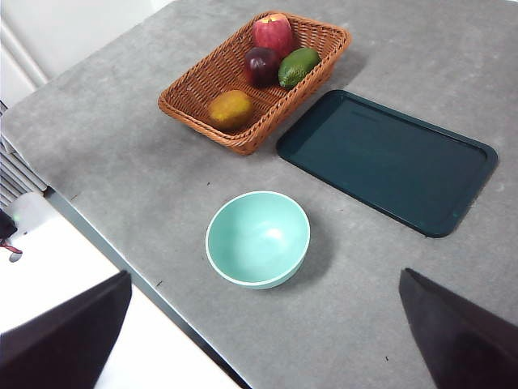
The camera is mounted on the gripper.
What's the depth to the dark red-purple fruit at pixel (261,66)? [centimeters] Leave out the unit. 58.1
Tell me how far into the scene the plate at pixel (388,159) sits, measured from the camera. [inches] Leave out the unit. 19.8
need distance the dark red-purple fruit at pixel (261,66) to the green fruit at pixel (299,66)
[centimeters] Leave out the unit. 6.2
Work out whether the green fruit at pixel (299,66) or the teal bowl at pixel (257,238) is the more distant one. green fruit
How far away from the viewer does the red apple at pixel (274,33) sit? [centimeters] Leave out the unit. 60.3
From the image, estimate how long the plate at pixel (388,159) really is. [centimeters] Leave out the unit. 26.8
